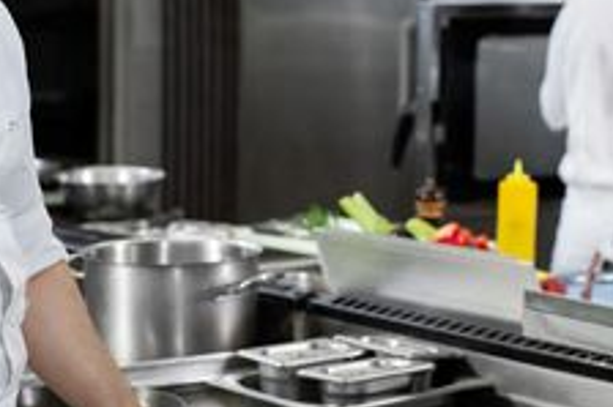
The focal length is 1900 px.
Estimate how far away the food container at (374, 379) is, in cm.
273.0
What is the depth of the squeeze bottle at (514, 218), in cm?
334.0
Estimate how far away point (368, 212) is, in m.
3.630
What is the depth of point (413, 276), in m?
3.096
